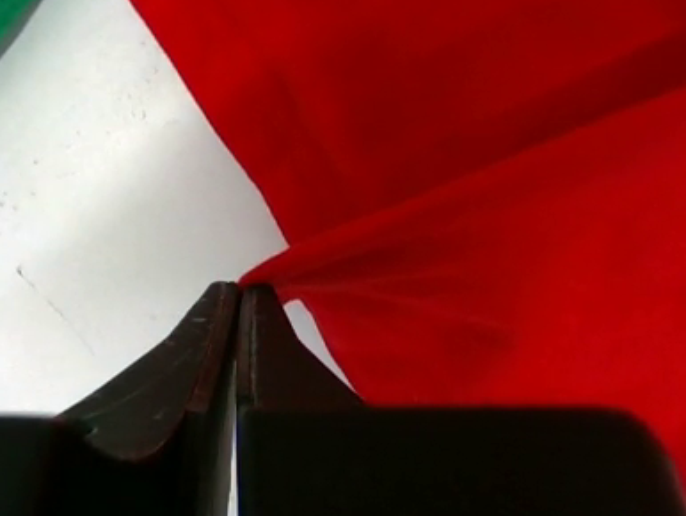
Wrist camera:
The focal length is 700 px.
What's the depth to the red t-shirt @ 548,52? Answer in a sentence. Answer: The scene depth at the red t-shirt @ 548,52 is 132 mm.
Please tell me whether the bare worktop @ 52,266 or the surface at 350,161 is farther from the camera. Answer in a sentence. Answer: When the bare worktop @ 52,266 and the surface at 350,161 are compared by camera distance, the farther is the bare worktop @ 52,266.
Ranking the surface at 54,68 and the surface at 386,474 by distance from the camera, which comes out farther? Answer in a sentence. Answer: Looking at the surface at 54,68 and the surface at 386,474, the one further back is the surface at 54,68.
